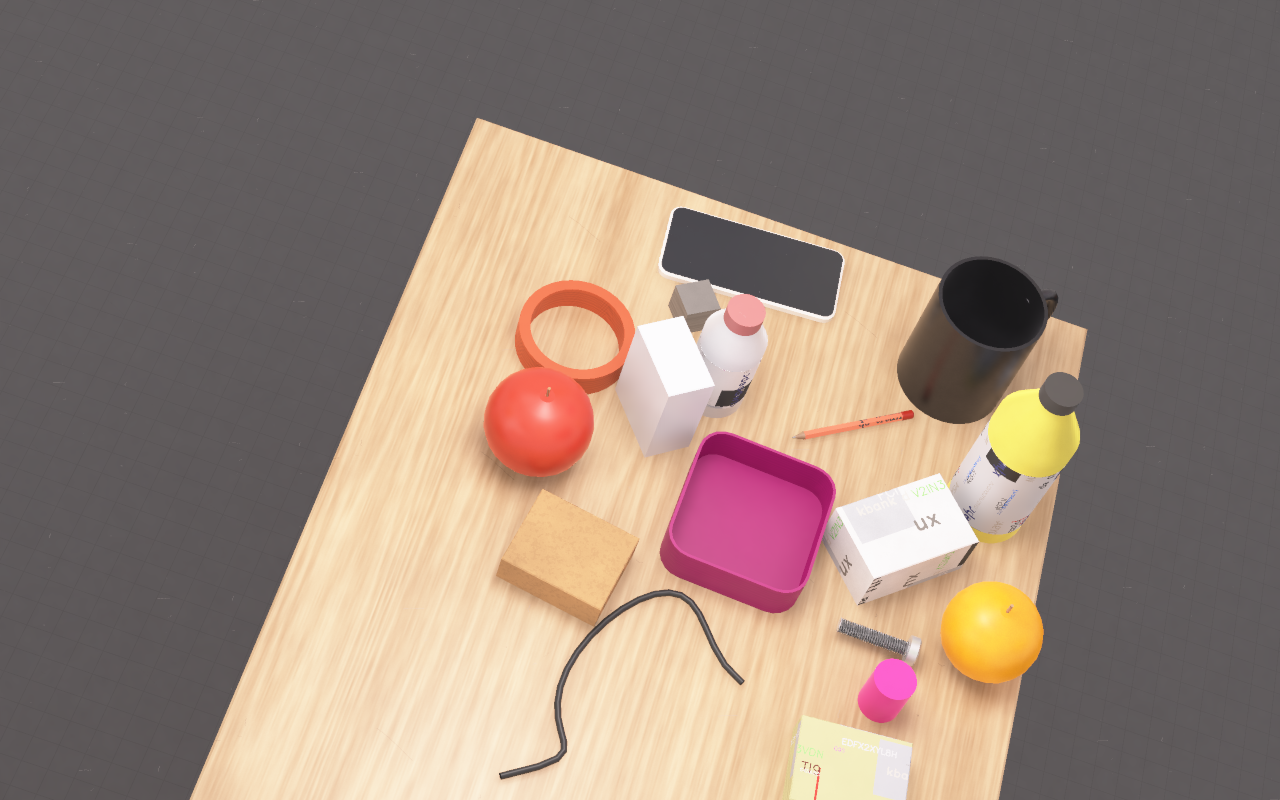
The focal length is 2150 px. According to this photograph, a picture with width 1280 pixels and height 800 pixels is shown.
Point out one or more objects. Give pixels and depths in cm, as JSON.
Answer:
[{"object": "bolt", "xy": [883, 640], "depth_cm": 162.7}, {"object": "bottle", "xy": [1018, 457], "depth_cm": 160.5}]

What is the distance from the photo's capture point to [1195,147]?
3.217m

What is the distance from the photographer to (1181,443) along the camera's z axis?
2.924 meters

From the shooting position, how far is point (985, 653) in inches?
62.65

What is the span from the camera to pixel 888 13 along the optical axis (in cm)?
323.6

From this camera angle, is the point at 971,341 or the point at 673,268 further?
the point at 673,268

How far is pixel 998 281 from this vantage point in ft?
5.699

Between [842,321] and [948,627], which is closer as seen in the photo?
[948,627]

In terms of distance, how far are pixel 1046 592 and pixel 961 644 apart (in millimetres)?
1193

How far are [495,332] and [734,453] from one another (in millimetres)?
215

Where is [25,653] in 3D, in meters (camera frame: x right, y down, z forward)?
(-0.697, 0.288, 2.444)

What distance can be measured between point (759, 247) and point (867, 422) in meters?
0.182

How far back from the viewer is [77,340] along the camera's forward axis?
266.9 centimetres

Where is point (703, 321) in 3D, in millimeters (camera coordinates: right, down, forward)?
(52, -64, 1750)

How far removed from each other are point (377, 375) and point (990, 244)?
154.4 cm

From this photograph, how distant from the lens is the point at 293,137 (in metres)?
2.897

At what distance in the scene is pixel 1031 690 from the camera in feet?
8.784

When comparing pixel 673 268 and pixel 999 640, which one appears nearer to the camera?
pixel 999 640
